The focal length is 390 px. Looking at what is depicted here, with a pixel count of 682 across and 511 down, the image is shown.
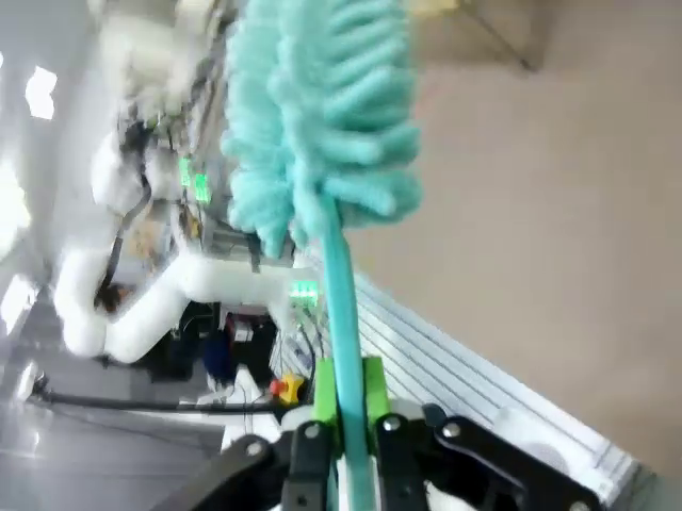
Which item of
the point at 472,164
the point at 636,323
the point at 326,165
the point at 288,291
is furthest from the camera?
the point at 288,291

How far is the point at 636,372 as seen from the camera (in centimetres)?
27.4

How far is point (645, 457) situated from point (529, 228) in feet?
0.976

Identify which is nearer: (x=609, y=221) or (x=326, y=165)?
(x=326, y=165)

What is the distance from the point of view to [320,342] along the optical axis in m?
0.966

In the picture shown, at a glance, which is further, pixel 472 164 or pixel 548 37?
pixel 472 164

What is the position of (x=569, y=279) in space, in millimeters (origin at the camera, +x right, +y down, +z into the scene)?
(254, 13, 368)

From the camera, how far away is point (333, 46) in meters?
0.117

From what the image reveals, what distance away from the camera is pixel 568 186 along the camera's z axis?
382 millimetres

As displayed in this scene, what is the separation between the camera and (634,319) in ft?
0.943

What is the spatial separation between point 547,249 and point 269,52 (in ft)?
1.287

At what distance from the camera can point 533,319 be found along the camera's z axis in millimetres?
408

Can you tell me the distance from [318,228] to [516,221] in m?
0.413

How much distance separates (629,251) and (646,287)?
41 mm

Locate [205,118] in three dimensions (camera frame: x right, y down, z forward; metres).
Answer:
(-0.729, -0.841, 2.011)

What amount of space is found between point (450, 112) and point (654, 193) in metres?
0.396

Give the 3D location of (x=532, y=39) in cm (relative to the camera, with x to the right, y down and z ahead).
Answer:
(28.3, -32.5, 43.7)

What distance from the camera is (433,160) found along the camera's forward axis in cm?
63.2

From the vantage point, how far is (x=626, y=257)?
0.306 metres

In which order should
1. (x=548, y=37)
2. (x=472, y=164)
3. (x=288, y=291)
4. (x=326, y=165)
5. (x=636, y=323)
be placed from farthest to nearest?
1. (x=288, y=291)
2. (x=472, y=164)
3. (x=548, y=37)
4. (x=636, y=323)
5. (x=326, y=165)

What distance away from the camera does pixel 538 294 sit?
1.333ft

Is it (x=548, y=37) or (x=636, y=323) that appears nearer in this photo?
(x=636, y=323)

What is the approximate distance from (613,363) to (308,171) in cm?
35.6
